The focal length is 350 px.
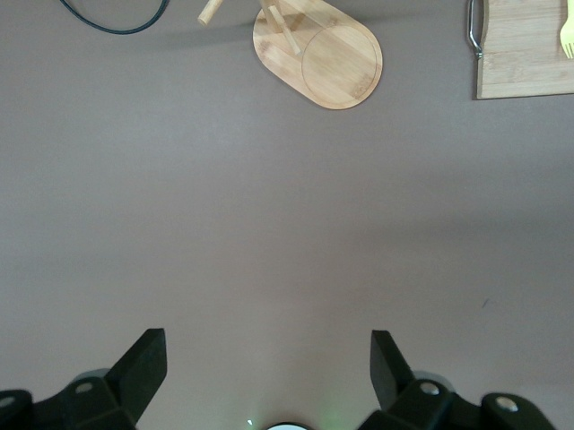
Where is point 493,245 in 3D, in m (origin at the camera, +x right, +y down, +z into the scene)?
(0.360, 0.048, 0.609)

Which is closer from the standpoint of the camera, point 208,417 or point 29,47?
point 29,47

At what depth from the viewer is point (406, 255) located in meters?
0.622

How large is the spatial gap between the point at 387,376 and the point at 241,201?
51.9cm

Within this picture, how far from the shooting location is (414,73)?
55.9cm

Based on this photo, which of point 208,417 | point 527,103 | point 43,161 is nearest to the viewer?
point 527,103

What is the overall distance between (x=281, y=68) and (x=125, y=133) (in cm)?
29.4

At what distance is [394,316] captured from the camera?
64.7 cm

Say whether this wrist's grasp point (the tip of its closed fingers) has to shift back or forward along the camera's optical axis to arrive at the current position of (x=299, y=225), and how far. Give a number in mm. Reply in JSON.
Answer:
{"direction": "forward", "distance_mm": 458}

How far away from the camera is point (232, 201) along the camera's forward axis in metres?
0.621

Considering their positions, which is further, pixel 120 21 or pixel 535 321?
pixel 535 321

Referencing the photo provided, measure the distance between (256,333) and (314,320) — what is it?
0.117 m

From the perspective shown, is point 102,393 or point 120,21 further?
point 120,21

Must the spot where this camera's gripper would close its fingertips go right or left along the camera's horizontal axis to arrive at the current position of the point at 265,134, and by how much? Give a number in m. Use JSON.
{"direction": "left", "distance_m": 0.030}

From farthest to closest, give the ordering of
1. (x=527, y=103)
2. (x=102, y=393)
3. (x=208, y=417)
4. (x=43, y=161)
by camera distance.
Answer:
(x=208, y=417), (x=43, y=161), (x=527, y=103), (x=102, y=393)

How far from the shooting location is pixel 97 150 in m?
0.616

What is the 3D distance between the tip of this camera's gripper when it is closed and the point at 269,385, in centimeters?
59.7

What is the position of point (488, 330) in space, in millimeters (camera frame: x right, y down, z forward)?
(369, 207, 641)

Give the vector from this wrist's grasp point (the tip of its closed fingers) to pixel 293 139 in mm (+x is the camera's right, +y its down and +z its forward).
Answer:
(17, -198, 428)

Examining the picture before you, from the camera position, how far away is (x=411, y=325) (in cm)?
64.9

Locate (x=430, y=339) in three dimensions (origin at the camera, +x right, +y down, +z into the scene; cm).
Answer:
(26.5, 22.9, 65.3)

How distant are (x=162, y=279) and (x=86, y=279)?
0.153 m

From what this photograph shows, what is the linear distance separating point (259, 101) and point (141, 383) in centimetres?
52.4

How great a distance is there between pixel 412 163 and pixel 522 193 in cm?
19.5

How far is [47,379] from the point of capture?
72.3 centimetres

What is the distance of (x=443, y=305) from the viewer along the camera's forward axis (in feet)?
2.089

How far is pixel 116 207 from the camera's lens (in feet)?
2.086
